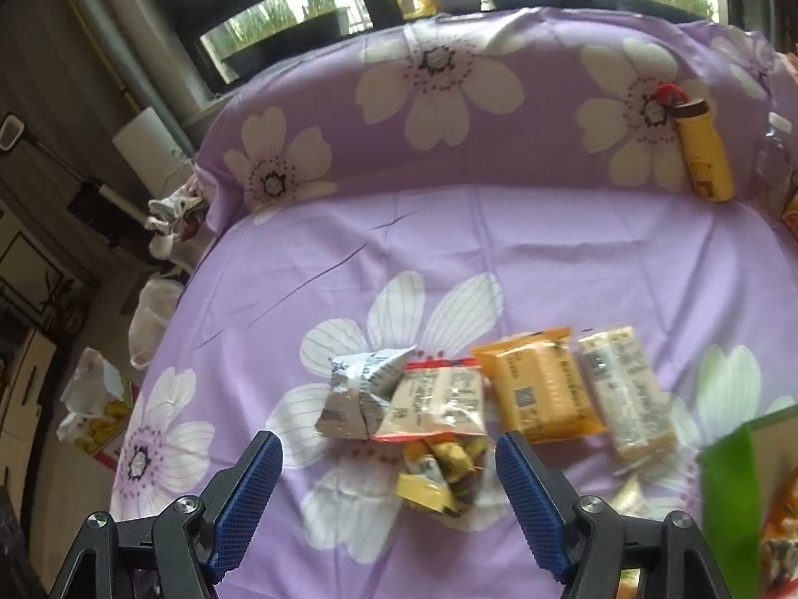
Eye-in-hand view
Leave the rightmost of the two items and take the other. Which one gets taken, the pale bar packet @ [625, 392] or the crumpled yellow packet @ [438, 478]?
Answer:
the crumpled yellow packet
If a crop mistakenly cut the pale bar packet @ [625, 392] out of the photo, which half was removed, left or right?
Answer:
right
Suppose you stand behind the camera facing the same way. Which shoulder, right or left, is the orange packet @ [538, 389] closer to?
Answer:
right
